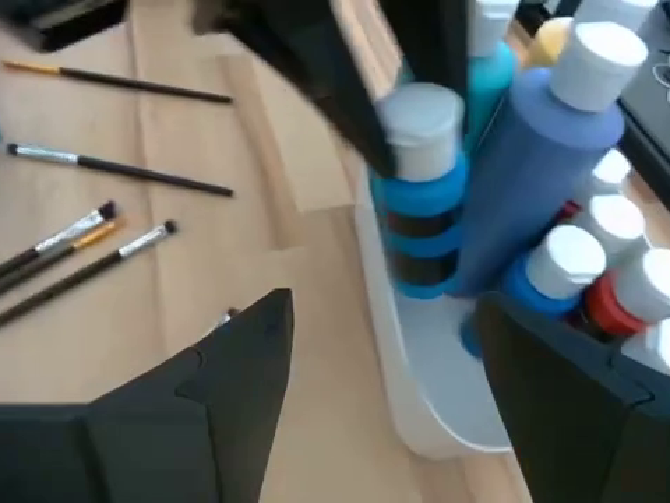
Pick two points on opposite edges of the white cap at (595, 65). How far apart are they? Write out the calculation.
Physical size ≈ 2.7 cm
Edges: (564, 49), (628, 83)
Size in the image = √((628 − 564)² + (83 − 49)²) = 72 px
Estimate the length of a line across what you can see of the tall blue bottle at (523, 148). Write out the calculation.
Physical size ≈ 4.7 cm
Edges: (492, 123), (575, 189)
Size in the image = √((575 − 492)² + (189 − 123)²) = 106 px
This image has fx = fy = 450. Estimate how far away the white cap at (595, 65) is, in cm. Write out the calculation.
Distance = focal length × physical size / size in the image = 450 × 2.7 / 72 = 16.9 cm
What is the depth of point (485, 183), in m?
0.212
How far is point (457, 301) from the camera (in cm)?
28.8
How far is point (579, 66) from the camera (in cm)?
16.5
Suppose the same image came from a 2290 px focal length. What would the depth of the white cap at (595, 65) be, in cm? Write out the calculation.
Distance = focal length × physical size / size in the image = 2290 × 2.7 / 72 = 85.9 cm
